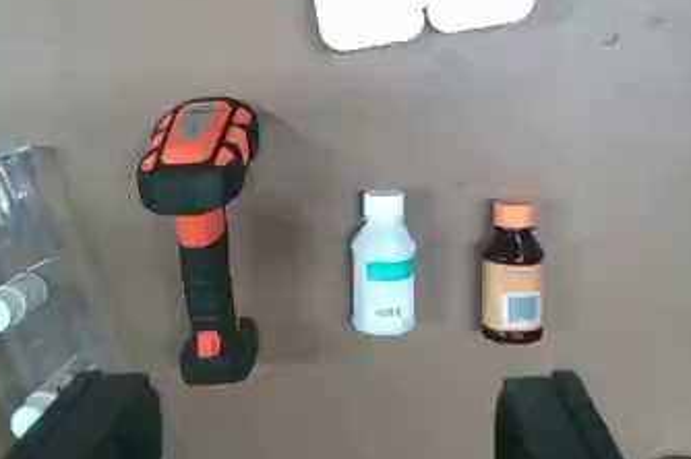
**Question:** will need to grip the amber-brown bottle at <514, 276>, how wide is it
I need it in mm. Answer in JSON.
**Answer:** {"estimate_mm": 45}

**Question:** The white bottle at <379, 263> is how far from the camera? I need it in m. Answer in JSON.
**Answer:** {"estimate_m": 0.558}

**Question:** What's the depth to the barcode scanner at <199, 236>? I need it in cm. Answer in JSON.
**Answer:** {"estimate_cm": 50.5}

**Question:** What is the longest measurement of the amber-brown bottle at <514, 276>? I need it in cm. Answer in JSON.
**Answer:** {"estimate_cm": 9.9}

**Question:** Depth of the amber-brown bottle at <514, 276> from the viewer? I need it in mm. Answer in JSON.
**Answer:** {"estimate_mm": 556}

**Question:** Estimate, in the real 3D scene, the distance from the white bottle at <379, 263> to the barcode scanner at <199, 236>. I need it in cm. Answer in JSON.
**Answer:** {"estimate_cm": 12.8}

